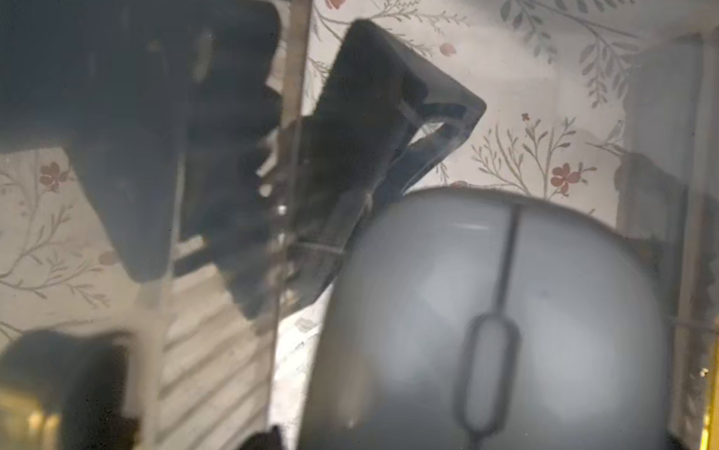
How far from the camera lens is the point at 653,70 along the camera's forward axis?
21.7 centimetres

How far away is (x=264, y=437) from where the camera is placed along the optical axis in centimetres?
9.7

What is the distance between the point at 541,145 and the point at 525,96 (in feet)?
0.075

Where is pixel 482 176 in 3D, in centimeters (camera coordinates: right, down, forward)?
(5.9, -2.2, 24.4)

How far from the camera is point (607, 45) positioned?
0.220 metres

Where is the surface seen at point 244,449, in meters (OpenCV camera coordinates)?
(-0.017, 0.033, 0.095)

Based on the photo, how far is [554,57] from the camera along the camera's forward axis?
227 millimetres

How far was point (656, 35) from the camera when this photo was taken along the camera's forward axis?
21.4cm

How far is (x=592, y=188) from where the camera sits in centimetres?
23.3

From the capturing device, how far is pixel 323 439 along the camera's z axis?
0.087 meters

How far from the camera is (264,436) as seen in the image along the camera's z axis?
97 mm

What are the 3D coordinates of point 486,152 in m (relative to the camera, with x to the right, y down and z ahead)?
(0.060, -0.032, 0.242)

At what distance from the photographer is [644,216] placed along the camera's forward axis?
230 mm
